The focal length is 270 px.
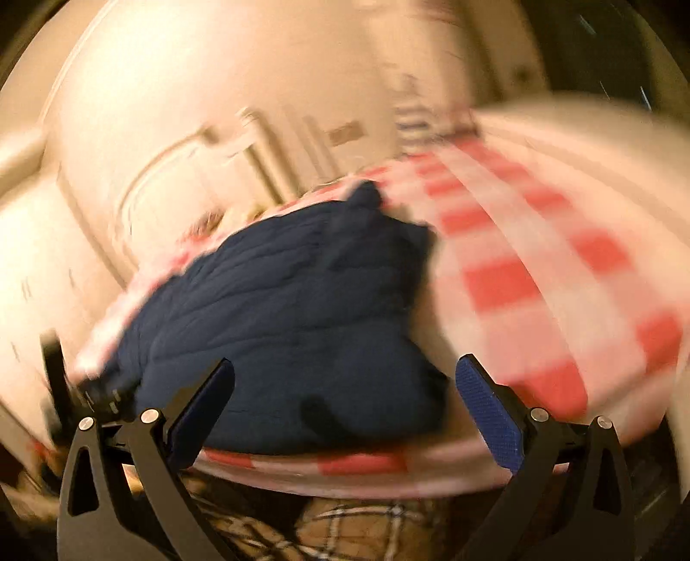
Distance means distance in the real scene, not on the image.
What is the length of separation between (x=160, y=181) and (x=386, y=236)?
1.634 metres

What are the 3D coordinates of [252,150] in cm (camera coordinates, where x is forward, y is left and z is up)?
(115.1, 46.7, 67.5)

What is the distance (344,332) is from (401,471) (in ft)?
0.304

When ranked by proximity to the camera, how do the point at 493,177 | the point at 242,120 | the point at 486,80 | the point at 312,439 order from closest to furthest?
the point at 312,439, the point at 493,177, the point at 486,80, the point at 242,120

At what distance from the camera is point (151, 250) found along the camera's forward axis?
60.32 inches

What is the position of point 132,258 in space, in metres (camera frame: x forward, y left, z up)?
(1.584, 1.676, 0.214)

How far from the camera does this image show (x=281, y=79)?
3.136 feet

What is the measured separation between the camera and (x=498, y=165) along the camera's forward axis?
0.357 meters

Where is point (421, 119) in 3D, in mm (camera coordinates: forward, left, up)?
(786, -267, 588)

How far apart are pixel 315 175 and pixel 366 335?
1268 millimetres

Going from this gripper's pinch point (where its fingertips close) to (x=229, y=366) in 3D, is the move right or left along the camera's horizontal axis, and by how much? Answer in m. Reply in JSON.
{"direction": "left", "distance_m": 0.052}

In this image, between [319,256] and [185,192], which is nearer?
[319,256]

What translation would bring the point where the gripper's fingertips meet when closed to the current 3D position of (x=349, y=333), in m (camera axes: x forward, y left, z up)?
(0.022, 0.000, 0.009)

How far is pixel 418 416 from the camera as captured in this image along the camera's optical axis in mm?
105

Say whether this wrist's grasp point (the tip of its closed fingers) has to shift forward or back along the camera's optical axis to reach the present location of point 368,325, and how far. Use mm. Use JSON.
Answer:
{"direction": "forward", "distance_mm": 22}

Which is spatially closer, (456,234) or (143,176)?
(456,234)

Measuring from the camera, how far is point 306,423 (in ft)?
0.400

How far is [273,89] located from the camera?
98.7cm

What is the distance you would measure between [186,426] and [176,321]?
0.685 feet

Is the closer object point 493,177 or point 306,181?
point 493,177

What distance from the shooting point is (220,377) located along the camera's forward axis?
0.313 feet

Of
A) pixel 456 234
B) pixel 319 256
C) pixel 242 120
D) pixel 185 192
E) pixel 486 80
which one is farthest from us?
pixel 185 192

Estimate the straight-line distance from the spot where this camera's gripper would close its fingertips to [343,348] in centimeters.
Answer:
1.6

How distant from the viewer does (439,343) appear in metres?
0.173

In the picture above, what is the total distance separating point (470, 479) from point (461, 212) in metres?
0.274

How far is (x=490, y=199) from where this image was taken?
286 millimetres

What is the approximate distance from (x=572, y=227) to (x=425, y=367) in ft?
0.723
